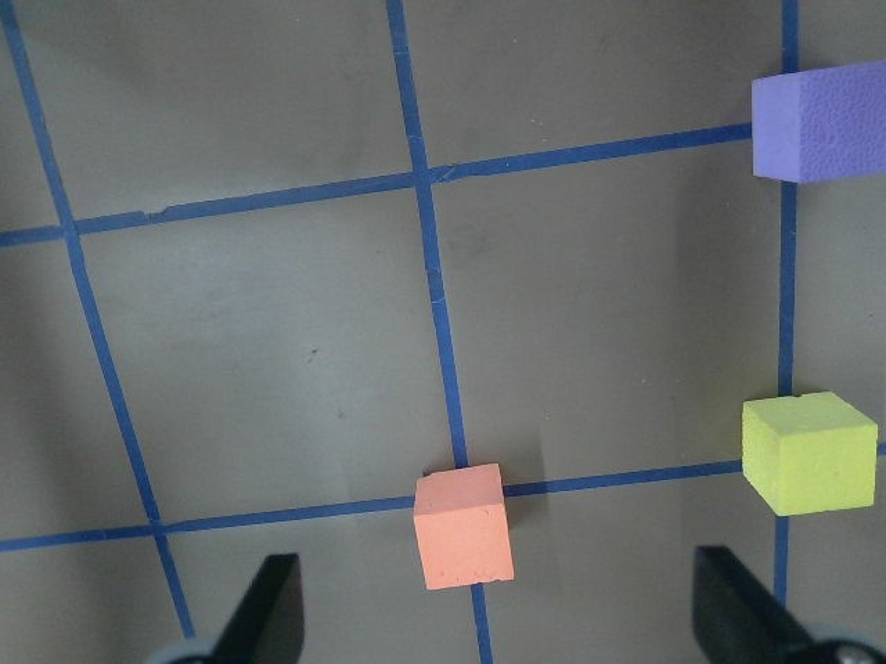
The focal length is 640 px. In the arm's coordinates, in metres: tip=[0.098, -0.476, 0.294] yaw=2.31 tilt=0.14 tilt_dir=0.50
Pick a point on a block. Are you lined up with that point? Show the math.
Block: pixel (807, 446)
Where the gripper would land: (478, 316)
Error right in the picture ≈ 0.210 m
Error up in the picture ≈ -0.077 m
Picture right, in the arm's axes = (cos(yaw), sin(yaw)) = (cos(2.31), sin(2.31)) = (-0.674, 0.739)
Picture up, in the arm's axes = (-sin(yaw), cos(yaw)) = (-0.739, -0.674)
Move = error right × picture right + error up × picture up = 0.210 × (-0.674, 0.739) + (-0.077) × (-0.739, -0.674) = (-0.085, 0.207) m
Goal = tip + move = (0.098, -0.476) + (-0.085, 0.207) = (0.013, -0.269) m
Distance to move = √((-0.085)² + 0.207²) = 0.224 m
Lined up (within 0.02 m)? 0.224 ≥ 0.02, so no
